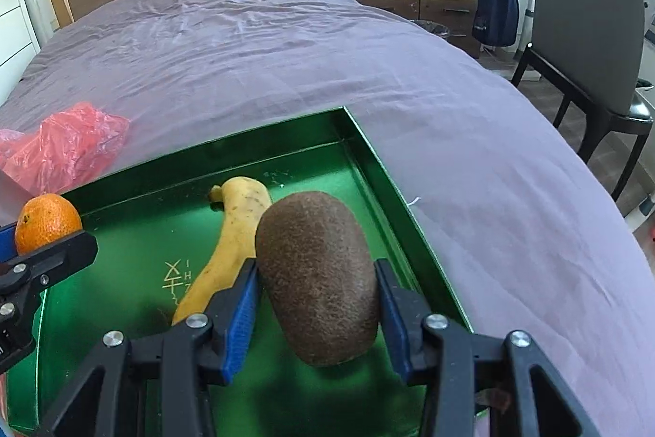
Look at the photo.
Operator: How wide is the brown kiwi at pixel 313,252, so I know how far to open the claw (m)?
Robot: 0.041 m
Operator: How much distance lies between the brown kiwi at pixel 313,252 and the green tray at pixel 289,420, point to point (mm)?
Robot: 95 mm
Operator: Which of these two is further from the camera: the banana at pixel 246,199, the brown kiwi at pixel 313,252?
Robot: The banana
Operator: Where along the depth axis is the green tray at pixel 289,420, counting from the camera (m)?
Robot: 0.113 m
